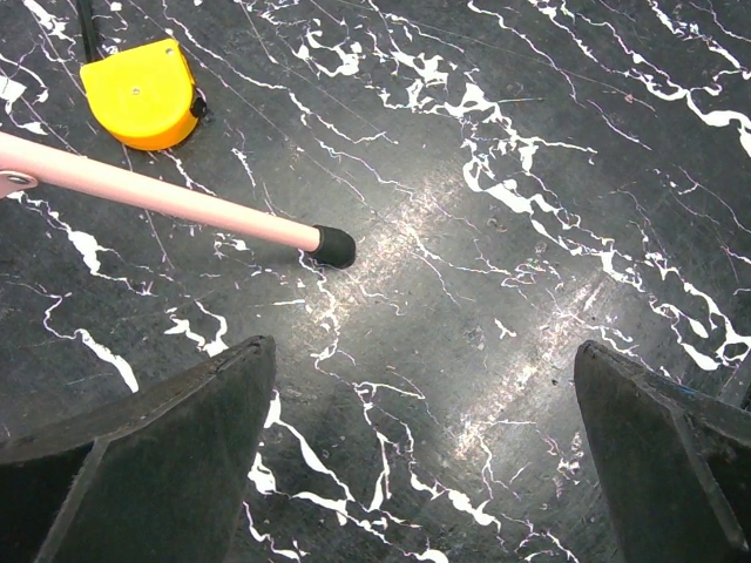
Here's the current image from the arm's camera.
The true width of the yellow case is 5.6 centimeters.
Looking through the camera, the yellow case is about 28.6 centimeters away.
